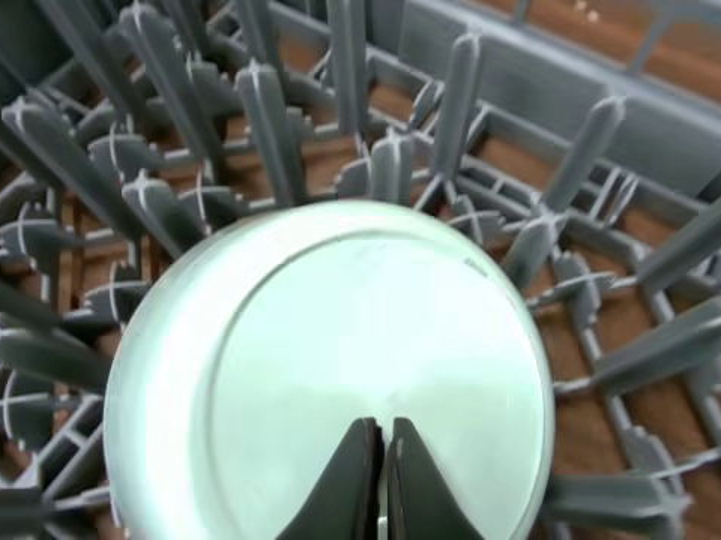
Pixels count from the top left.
Report the depth value at the point at [299, 219]. Give it in mm. Roughly is fine. -> 127 mm.
Guess how far the point at [536, 126] is from the lens. Give it in mm. Roughly is fine. -> 246 mm.
Seen from the camera, which is farther off, the point at [221, 315] or the point at [616, 74]? -> The point at [616, 74].
Now find how far the point at [536, 126] is from the point at [218, 102]. Give it in mm. Roughly is fine. -> 170 mm.
Determine whether the point at [508, 185] is positioned at a distance of less than 500 mm from the camera. -> Yes.
Who's closer to the camera, the point at [152, 59] or the point at [218, 102]? -> The point at [152, 59].
